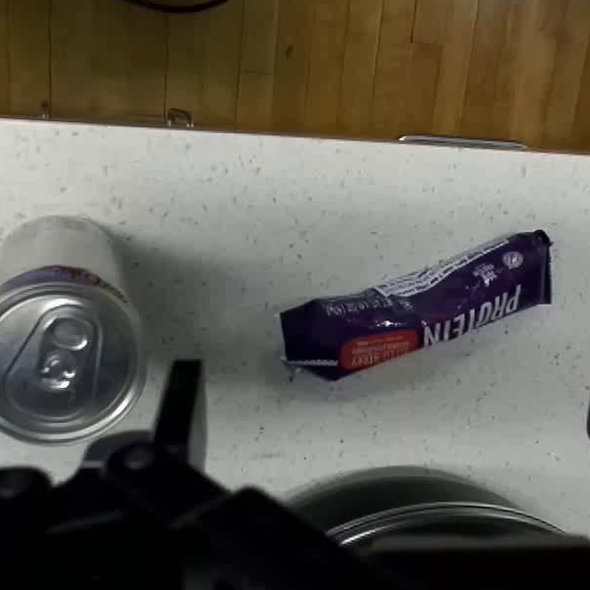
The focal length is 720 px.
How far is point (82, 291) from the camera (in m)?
0.216
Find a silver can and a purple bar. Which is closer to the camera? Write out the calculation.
Silver can: pixel (55, 338), depth ≈ 21.8 cm
Purple bar: pixel (420, 309), depth ≈ 34.2 cm
Comparison: 21.8 < 34.2
Closer to the camera: silver can
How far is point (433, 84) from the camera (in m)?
1.322
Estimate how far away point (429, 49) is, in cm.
130.1
